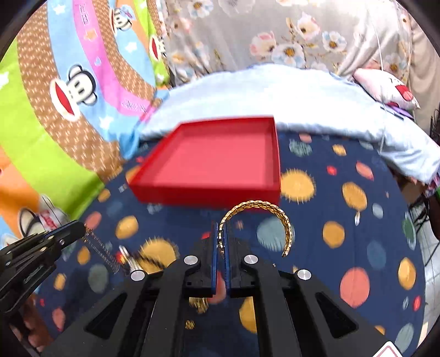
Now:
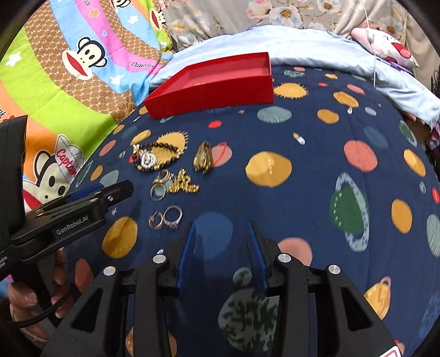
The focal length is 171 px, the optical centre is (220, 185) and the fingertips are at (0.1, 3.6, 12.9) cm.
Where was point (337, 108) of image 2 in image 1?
[344, 217]
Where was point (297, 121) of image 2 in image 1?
[300, 248]
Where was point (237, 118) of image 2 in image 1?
[234, 235]
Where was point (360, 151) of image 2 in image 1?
[357, 284]
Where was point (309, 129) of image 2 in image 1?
[312, 261]
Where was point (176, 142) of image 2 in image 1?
[165, 257]
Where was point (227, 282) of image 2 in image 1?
out of view
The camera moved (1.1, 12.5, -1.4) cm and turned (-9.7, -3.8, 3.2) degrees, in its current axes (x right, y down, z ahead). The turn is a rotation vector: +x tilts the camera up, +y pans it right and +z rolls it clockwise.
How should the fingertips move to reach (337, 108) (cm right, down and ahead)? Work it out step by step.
In image 1: (344, 217)
Lens distortion: too large to triangulate
Depth: about 20.2 cm
Right of the camera: about 18.3 cm
Down from the camera: about -12.0 cm
Offset = (right, down, depth) - fingertips = (18.3, -12.0, 20.2) - (0.1, 3.6, 12.9) = (18.2, -15.6, 7.3) cm
Between the fingers? no
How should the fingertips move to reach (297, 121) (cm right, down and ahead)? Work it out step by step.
In image 1: (300, 248)
Lens distortion: too large to triangulate
Depth: about 20.2 cm
Right of the camera: about 10.3 cm
Down from the camera: about -8.6 cm
Offset = (right, down, depth) - fingertips = (10.3, -8.6, 20.2) - (0.1, 3.6, 12.9) = (10.2, -12.2, 7.3) cm
Between the fingers? no
